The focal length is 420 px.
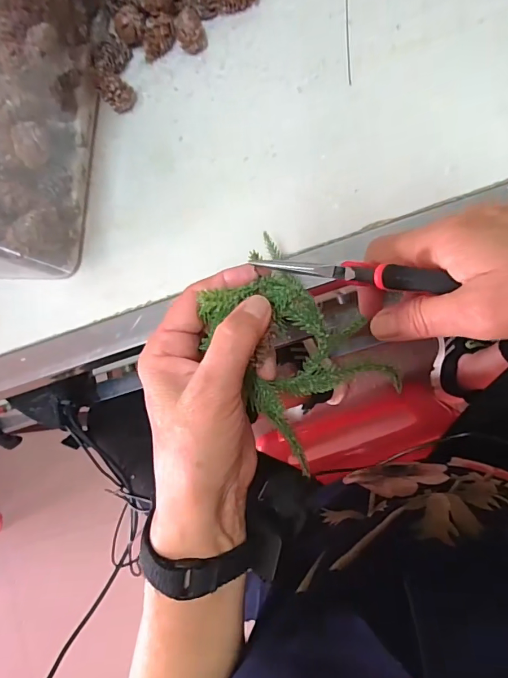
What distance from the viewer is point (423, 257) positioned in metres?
0.201

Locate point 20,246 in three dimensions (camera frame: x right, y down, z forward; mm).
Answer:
(-154, -61, 280)

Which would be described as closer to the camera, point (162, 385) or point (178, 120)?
point (162, 385)

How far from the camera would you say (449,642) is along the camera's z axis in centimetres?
19.8

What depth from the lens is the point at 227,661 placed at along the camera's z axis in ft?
0.816

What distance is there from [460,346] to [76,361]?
715 mm

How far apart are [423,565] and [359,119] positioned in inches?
12.33

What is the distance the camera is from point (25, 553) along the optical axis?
1.266 m

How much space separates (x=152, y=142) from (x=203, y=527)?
30.1 cm

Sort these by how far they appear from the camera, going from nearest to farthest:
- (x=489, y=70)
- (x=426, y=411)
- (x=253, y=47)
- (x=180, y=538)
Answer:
(x=180, y=538) → (x=489, y=70) → (x=253, y=47) → (x=426, y=411)

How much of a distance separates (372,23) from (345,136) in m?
0.096

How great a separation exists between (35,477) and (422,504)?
122.5cm

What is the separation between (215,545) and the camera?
0.735 ft

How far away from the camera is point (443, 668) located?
0.187m

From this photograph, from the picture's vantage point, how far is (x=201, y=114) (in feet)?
1.148

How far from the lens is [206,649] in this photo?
0.242m

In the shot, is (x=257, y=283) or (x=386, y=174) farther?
(x=386, y=174)

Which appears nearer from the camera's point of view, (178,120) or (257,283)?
(257,283)

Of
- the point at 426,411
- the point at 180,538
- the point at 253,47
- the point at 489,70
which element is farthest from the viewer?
the point at 426,411

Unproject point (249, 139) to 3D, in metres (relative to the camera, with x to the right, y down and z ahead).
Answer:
(-0.003, -0.160, 0.341)

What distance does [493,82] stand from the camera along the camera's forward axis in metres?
0.314

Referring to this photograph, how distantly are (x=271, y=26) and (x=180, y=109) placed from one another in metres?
0.101

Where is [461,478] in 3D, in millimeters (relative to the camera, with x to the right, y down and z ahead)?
(172, 115, 352)
